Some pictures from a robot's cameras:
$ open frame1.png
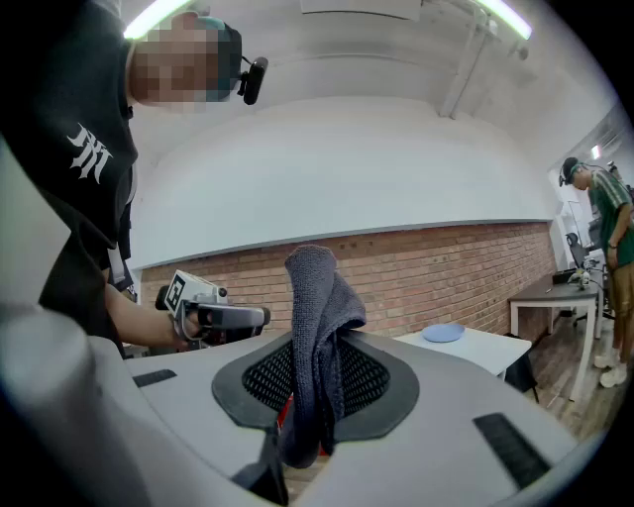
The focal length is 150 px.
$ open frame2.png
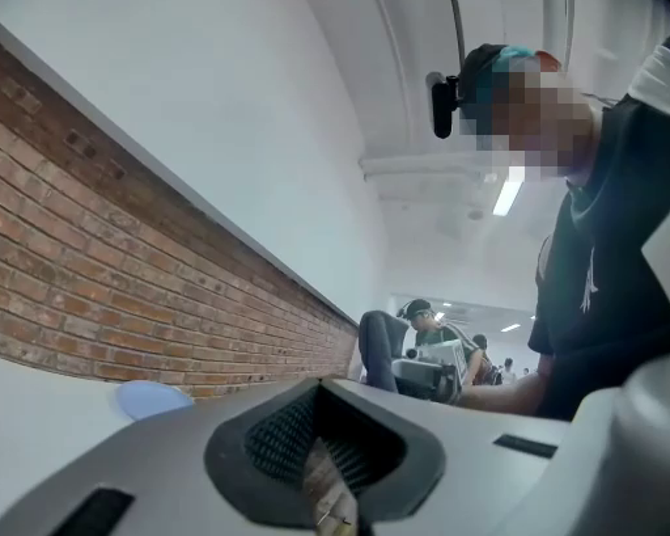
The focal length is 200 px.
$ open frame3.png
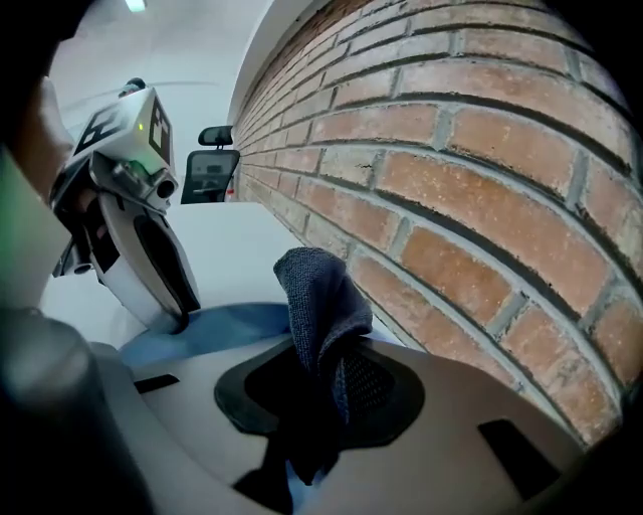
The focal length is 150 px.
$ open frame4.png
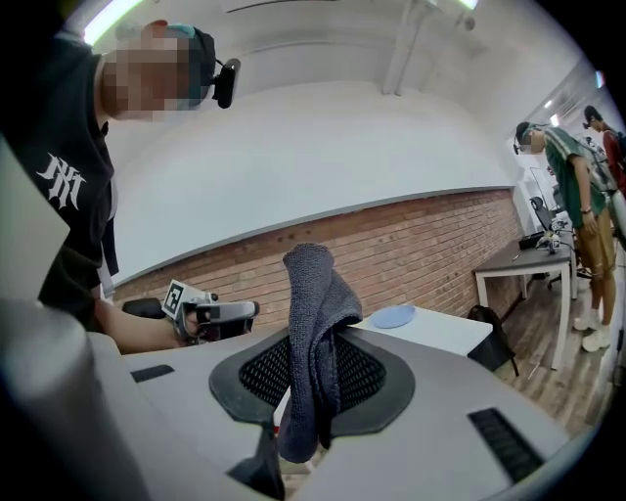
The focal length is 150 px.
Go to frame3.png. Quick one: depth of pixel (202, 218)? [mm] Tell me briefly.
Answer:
Roughly 322 mm from the viewpoint.
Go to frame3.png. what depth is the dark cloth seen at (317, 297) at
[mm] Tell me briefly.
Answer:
Estimated at 94 mm.
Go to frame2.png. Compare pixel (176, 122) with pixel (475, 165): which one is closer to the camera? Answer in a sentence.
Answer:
That's pixel (176, 122).
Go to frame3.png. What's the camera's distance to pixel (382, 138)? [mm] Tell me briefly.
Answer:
140 mm, roughly.
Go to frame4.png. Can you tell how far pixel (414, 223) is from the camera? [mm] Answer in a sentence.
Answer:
Its depth is about 966 mm.
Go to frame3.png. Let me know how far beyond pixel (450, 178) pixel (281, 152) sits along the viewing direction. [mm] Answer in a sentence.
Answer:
That's about 260 mm.
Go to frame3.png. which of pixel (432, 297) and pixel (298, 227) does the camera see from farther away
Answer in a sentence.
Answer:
I think pixel (298, 227).
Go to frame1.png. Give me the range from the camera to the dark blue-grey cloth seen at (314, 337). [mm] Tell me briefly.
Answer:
About 81 mm.
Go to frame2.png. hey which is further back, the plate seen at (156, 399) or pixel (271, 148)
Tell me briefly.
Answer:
Looks like pixel (271, 148).
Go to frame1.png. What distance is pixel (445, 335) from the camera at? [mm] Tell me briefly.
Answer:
633 mm from the camera.
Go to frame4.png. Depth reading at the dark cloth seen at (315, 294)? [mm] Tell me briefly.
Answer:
91 mm.
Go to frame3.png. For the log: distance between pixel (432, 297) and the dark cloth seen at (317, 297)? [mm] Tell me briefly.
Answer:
Straight line: 112 mm.
